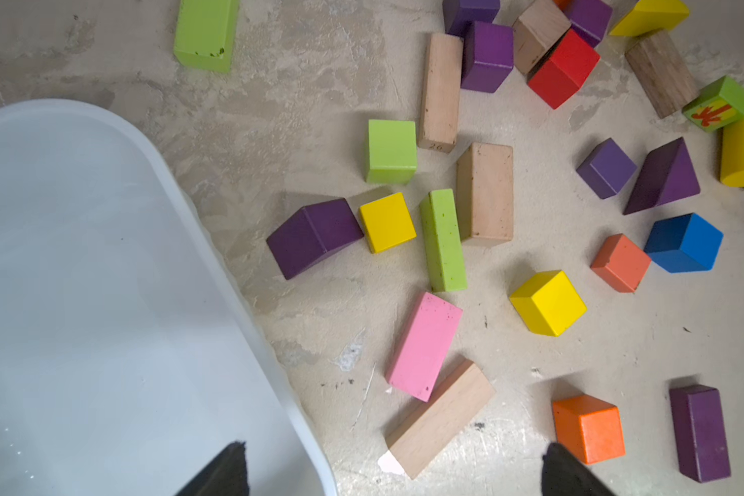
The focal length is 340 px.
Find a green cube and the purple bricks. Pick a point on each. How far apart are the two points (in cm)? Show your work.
Green cube: pixel (717, 104), depth ≈ 26.2 cm
Purple bricks: pixel (314, 235), depth ≈ 19.6 cm
Offset in the image plane ≈ 31.1 cm
Depth offset = 26.2 - 19.6 = 6.6 cm
Distance = √(offset in the image plane² + depth offset²) = √(31.1² + 6.6²) = 31.8 cm
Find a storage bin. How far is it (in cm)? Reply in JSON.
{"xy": [84, 286], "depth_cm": 19.5}
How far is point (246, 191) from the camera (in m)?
0.217
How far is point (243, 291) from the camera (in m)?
0.212
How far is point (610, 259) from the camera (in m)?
0.243
